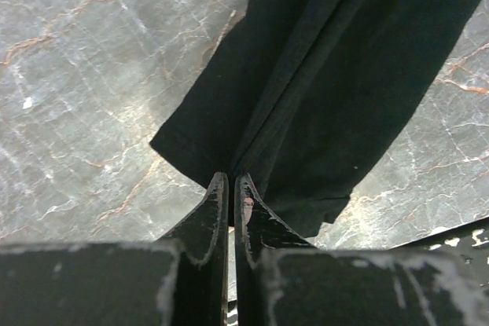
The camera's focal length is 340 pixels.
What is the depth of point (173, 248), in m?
0.035
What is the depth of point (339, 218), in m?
0.213
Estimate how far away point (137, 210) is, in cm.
20.9
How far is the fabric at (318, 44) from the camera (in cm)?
20.0
